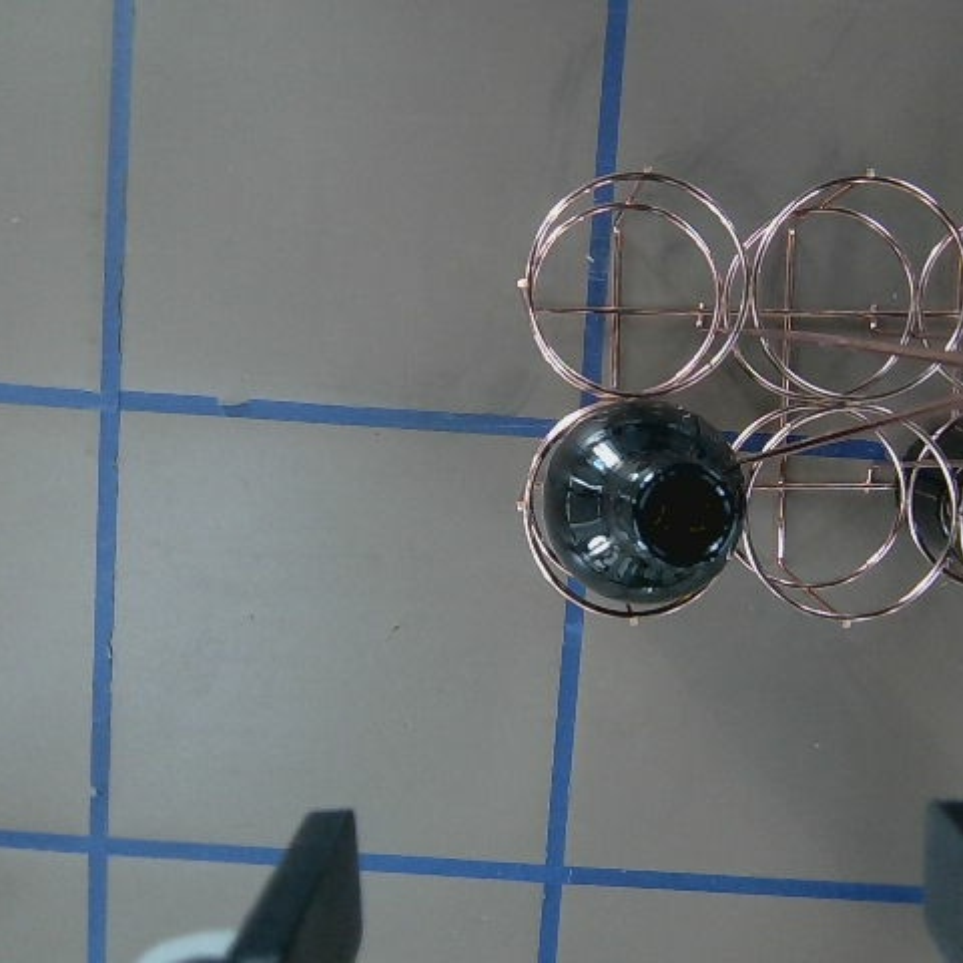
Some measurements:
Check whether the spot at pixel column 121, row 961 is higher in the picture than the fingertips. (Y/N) N
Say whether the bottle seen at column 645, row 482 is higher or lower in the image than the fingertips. higher
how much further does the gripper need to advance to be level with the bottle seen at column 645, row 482 2.8 in
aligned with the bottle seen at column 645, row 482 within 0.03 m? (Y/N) N
